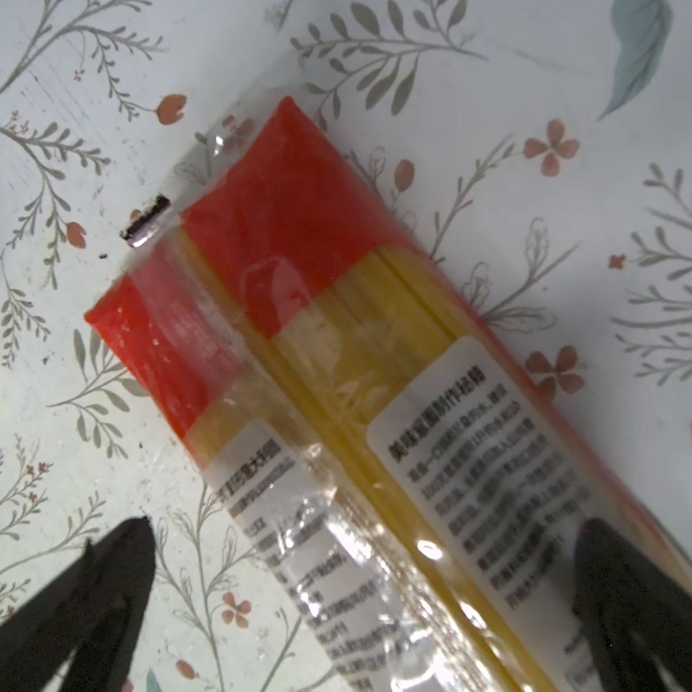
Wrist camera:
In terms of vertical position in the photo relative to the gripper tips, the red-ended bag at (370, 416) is further up.
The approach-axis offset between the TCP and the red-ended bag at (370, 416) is 0.6 inches.
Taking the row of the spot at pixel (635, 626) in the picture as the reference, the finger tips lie above it.
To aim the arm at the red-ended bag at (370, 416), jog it 0.1 inches right and 0.8 inches up.
